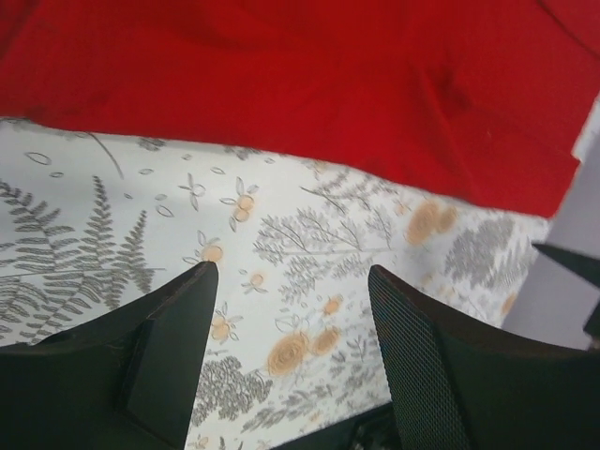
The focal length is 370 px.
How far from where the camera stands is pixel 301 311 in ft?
0.948

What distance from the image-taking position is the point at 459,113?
306 mm

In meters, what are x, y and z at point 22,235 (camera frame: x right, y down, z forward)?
(-0.117, 0.003, 0.157)

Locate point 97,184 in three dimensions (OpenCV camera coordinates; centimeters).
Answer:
(-8.9, -2.0, 16.7)

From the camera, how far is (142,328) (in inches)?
3.26

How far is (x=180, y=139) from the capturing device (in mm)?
177

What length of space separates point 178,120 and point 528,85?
0.356 metres

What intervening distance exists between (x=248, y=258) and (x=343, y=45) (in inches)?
5.51

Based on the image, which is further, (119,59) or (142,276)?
(142,276)

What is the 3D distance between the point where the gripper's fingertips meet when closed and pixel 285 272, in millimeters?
113

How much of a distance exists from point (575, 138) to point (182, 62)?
53.9 centimetres

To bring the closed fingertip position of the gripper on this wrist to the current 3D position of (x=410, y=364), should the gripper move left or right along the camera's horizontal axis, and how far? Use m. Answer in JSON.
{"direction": "right", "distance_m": 0.032}

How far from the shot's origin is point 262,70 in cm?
18.8

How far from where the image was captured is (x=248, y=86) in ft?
0.613

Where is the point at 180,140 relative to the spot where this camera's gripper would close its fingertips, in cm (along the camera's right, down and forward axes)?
(-5.3, -6.1, 2.8)

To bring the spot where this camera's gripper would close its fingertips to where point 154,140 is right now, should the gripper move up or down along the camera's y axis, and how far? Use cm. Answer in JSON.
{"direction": "up", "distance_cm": 6.0}

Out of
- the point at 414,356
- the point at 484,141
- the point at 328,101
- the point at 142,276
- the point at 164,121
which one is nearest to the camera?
the point at 414,356

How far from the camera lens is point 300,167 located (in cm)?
23.4

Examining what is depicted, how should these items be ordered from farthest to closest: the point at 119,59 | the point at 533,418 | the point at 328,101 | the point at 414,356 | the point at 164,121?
the point at 328,101
the point at 164,121
the point at 119,59
the point at 414,356
the point at 533,418

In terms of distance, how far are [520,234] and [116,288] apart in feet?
1.720

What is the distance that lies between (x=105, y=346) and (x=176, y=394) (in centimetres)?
4.3

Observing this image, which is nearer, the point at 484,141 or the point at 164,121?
the point at 164,121

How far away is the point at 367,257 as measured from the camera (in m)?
0.314

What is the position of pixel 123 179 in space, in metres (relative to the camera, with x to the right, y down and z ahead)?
(-0.080, -0.023, 0.173)

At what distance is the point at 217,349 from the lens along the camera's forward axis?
251mm

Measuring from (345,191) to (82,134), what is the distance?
17.0cm

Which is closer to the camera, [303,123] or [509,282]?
[303,123]
